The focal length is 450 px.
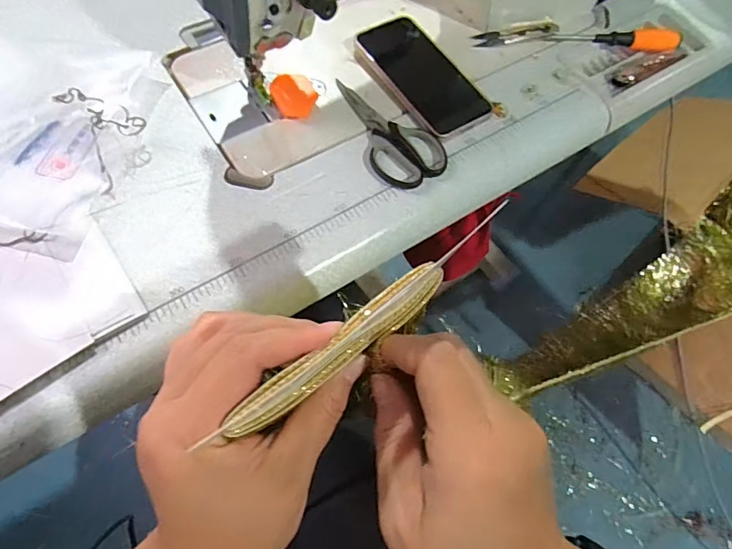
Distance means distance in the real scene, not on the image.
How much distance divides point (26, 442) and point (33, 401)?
2.9cm

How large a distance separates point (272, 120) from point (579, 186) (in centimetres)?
69.1

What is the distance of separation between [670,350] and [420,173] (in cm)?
68.4

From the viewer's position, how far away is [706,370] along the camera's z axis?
799 millimetres

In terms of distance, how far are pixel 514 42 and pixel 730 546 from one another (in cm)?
110.4

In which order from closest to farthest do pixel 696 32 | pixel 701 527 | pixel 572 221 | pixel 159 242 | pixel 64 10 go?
pixel 159 242 < pixel 64 10 < pixel 696 32 < pixel 701 527 < pixel 572 221

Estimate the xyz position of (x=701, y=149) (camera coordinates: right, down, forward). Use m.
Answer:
(0.667, -0.249, 0.898)

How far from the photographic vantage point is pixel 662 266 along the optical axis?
78.5 centimetres

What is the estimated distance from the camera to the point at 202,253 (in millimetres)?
368

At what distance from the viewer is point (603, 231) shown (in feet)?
3.900

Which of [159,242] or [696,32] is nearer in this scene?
[159,242]

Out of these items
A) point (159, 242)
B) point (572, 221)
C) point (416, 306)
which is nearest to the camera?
point (416, 306)

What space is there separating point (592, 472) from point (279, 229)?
0.984 metres

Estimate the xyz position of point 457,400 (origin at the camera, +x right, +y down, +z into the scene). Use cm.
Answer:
(3.5, 4.9, 17.5)

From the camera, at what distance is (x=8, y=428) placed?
31.0cm

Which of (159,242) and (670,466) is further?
(670,466)

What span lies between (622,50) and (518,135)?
20.8 centimetres

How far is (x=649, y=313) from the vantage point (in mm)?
751

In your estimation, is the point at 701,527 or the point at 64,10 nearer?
the point at 64,10

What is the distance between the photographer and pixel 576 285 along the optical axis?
122.6 cm

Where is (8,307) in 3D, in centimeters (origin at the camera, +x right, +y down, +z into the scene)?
(-26.2, 2.4, 33.0)

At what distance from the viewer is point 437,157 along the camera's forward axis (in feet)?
1.392

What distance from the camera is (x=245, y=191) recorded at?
399 mm
